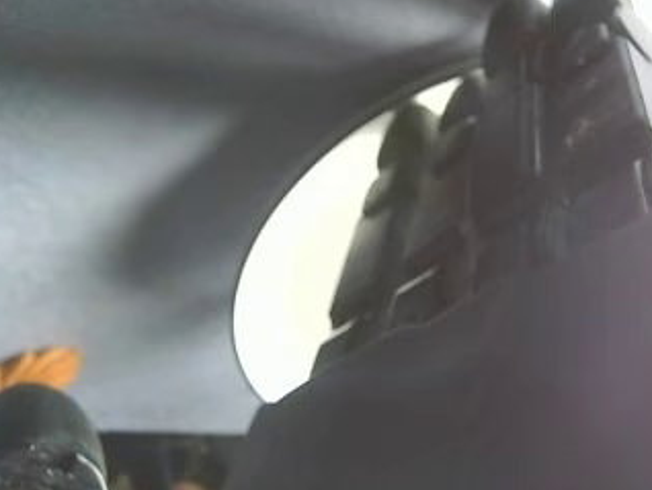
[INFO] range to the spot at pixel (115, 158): 189 millimetres
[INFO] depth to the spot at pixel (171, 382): 448 millimetres
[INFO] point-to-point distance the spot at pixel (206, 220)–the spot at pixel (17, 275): 65 millimetres
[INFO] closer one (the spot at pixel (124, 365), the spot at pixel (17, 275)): The spot at pixel (17, 275)
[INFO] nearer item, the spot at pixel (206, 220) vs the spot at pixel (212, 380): The spot at pixel (206, 220)
